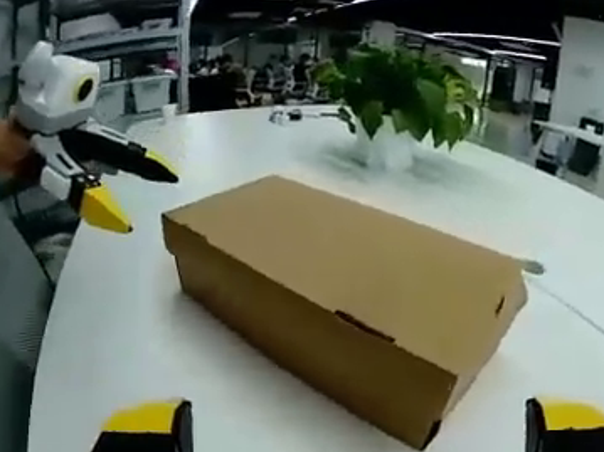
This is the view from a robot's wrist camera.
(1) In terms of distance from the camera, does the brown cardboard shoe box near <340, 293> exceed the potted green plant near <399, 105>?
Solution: No.
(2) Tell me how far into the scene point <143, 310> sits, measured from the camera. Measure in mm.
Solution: It's roughly 341 mm from the lens.
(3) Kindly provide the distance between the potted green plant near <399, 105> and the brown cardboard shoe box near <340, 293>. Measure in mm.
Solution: Approximately 558 mm.
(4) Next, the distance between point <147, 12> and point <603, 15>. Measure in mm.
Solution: About 5969 mm.
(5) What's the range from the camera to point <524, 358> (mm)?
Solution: Close to 265 mm.
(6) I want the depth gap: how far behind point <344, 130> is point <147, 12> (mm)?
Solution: About 1876 mm.
